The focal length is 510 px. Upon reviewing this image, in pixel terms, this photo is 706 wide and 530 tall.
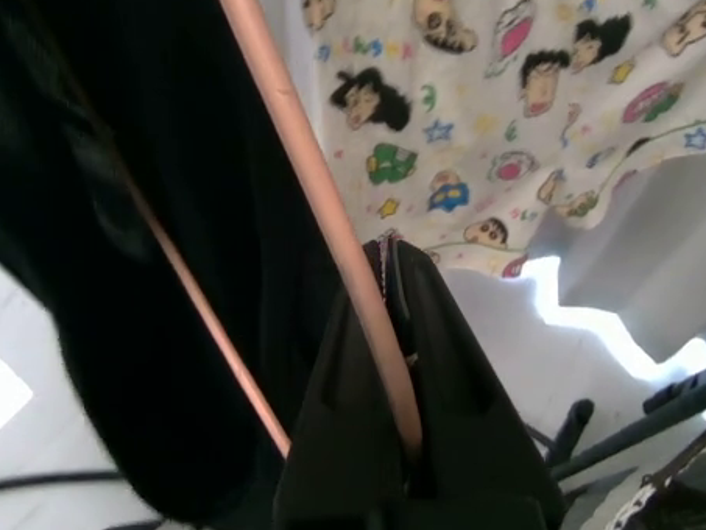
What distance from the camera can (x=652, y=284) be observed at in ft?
3.56

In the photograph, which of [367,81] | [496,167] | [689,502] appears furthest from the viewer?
[689,502]

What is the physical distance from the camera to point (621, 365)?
108.3cm

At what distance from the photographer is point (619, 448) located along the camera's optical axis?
702 mm

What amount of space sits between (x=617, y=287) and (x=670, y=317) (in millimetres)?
120

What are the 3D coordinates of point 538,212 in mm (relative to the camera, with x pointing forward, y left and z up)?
(538, -196, 55)

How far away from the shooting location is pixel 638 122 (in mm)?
494

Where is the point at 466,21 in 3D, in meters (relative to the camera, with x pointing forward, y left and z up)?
(0.342, -0.077, 0.165)

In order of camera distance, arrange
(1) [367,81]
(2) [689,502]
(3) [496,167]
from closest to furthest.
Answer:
1. (1) [367,81]
2. (3) [496,167]
3. (2) [689,502]

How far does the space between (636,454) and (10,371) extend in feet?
3.97

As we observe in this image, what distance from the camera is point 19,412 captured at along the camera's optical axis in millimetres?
1045

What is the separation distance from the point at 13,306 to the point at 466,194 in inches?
43.99

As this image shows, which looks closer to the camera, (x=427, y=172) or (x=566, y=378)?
(x=427, y=172)

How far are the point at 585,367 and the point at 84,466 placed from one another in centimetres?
107.2

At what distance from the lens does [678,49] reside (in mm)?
427

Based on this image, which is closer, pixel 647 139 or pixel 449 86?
pixel 449 86

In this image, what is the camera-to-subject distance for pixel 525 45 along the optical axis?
1.225 feet

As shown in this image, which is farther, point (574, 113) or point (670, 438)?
point (670, 438)

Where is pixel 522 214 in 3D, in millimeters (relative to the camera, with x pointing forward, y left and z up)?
(538, -180, 53)

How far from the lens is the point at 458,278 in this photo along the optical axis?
1185mm

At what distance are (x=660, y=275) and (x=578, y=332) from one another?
202mm

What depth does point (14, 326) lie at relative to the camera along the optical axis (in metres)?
1.12

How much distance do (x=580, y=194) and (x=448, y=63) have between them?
10.26 inches
